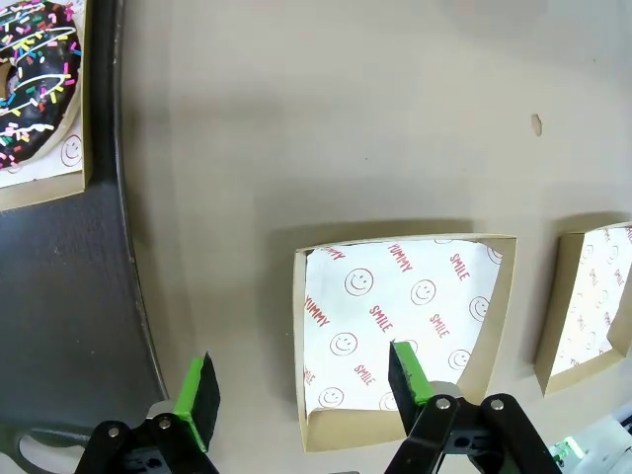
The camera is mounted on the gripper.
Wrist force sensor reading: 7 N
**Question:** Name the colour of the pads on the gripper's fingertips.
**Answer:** Bright green and black

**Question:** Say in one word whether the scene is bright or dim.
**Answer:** Bright

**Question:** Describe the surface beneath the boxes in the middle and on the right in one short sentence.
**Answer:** They are on a plain, smooth, greyish-beige surface.

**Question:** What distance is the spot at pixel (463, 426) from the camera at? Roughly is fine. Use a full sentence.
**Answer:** The camera is separated from the spot at pixel (463, 426) by 9 cm.

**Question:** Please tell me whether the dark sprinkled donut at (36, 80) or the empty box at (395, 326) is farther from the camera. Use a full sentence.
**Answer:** Given the dark sprinkled donut at (36, 80) and the empty box at (395, 326), the farther one from the lens is the empty box.

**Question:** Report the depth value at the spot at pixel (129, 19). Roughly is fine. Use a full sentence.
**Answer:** The spot at pixel (129, 19) appears at a camera distance of 16 cm.

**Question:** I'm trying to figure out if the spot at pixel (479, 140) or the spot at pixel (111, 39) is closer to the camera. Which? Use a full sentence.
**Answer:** Between the spot at pixel (479, 140) and the spot at pixel (111, 39), the lens is nearest to the spot at pixel (111, 39).

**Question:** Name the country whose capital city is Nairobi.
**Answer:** Nairobi is the capital of Kenya.

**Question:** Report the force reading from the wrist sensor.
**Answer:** 7 N

